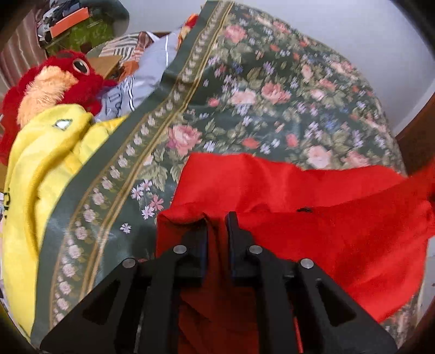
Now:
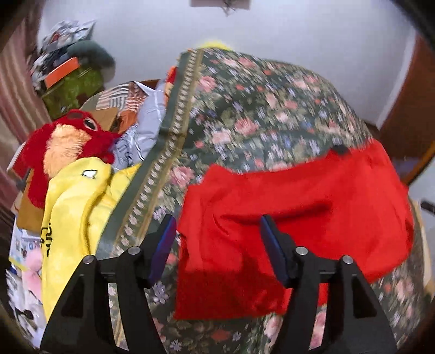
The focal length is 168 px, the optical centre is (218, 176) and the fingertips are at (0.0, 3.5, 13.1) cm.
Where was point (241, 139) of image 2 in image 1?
[271, 105]
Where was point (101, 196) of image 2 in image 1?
[64, 155]
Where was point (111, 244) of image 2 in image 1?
[61, 233]
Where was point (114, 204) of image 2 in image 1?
[77, 168]
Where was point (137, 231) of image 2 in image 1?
[102, 217]
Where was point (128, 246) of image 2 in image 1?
[85, 239]
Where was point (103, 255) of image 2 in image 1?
[50, 251]
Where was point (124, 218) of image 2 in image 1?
[86, 193]
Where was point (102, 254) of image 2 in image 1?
[50, 248]
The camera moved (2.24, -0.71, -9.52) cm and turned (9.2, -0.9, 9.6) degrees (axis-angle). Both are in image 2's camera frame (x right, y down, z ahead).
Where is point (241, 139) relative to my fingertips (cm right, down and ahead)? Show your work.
In image 1: (271, 105)
Lens distortion: too large to triangulate
Depth by eye ≈ 33.7 cm
Right of the camera = (x − centre x) × depth ÷ focal length = (241 − 218) × 33.7 ÷ 168 = 4.6 cm
Down from the camera = (y − centre y) × depth ÷ focal length = (139 − 176) × 33.7 ÷ 168 = -7.4 cm
From the fingertips = (right, down, depth) − fingertips = (4.6, -7.4, 33.7) − (0.0, 3.5, 13.1) = (4.6, -10.9, 20.6) cm
Between the fingers? no
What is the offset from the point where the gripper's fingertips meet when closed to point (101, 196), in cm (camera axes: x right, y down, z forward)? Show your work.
In image 1: (64, 155)
Lens distortion: too large to triangulate
Depth by eye ≈ 22.4 cm
Right of the camera ≈ -19.1 cm
Down from the camera ≈ 3.2 cm
From the fingertips = (right, down, depth) − fingertips = (-19.1, 3.2, 22.4) − (0.0, 3.5, 13.1) = (-19.1, -0.3, 9.3) cm
Between the fingers? no
